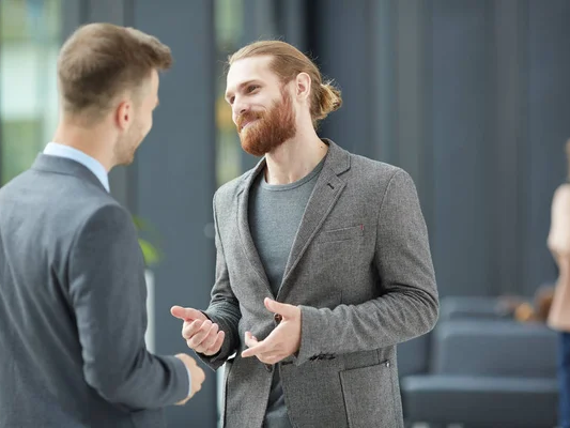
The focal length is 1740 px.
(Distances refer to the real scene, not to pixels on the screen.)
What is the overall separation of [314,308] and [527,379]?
21.5ft

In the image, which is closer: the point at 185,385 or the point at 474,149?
the point at 185,385

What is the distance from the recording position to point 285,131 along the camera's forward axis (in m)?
3.60

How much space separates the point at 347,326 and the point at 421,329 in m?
0.27

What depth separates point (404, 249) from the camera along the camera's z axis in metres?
3.52

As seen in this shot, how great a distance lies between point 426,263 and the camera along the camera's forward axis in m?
3.60

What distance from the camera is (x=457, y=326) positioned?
38.2 ft

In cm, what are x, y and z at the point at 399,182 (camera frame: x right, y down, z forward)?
(24, -7, 361)

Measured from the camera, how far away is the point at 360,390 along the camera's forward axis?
11.7 ft

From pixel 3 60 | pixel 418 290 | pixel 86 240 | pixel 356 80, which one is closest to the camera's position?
pixel 86 240

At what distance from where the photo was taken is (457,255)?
688 inches

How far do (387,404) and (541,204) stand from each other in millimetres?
13059

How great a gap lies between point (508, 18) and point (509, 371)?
7767mm

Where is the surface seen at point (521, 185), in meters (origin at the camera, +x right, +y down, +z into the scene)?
(2.32, -0.28, 17.03)

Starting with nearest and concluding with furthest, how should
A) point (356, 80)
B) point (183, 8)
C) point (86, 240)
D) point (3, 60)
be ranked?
point (86, 240) < point (3, 60) < point (183, 8) < point (356, 80)

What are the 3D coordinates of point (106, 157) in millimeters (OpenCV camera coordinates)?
(-332, -104, 3233)

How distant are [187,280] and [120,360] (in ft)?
19.0

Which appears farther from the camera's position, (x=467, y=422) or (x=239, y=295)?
(x=467, y=422)

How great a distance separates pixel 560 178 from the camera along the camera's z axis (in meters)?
16.4

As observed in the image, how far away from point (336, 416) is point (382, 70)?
1194 cm

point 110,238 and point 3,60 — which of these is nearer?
point 110,238

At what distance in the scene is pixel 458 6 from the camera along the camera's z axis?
1766cm

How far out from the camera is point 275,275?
12.0 feet
